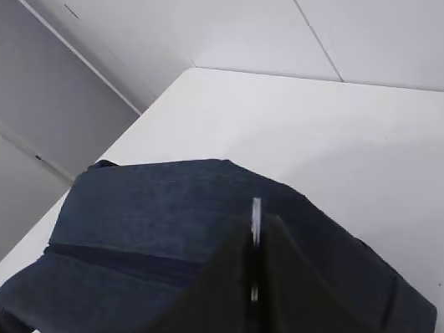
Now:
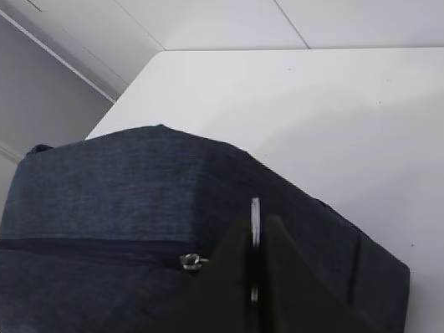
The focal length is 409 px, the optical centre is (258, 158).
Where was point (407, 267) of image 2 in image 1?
[435, 308]
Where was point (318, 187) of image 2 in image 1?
[345, 219]
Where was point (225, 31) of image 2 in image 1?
[259, 56]
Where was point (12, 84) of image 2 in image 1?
[43, 86]
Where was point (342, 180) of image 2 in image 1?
[370, 214]
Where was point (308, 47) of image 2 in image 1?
[341, 80]
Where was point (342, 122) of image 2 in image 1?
[372, 157]
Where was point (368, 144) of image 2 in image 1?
[397, 181]
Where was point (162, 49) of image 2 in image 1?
[193, 65]
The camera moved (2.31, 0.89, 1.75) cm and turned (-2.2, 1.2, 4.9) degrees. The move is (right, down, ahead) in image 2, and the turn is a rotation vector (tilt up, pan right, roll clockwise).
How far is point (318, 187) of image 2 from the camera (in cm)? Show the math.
Same point in image 1: (345, 219)
Lens distortion: small
Corrected for the turn = (345, 219) rotated by (2.2, -1.2, -4.9) degrees = (340, 196)
Parallax in x = 340 − 318 = 22 px
Pixels from centre = 340 − 258 = 82 px
Depth = (focal length × move right − pixels from centre × move ahead) ÷ parallax = (409 × 2.31 − 82 × 1.75) ÷ 22 = (944.79 − 143.5) ÷ 22 = 801.29 ÷ 22 = 36.4 cm
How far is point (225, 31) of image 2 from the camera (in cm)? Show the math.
Same point in image 1: (259, 56)
Lens distortion: small
Corrected for the turn = (259, 56) rotated by (2.2, -1.2, -4.9) degrees = (241, 40)
Parallax in x = 241 − 225 = 16 px
Pixels from centre = 241 − 258 = -17 px
Depth = (focal length × move right − pixels from centre × move ahead) ÷ parallax = (409 × 2.31 − (-17) × 1.75) ÷ 16 = (944.79 − (-29.75)) ÷ 16 = 974.54 ÷ 16 = 60.9 cm
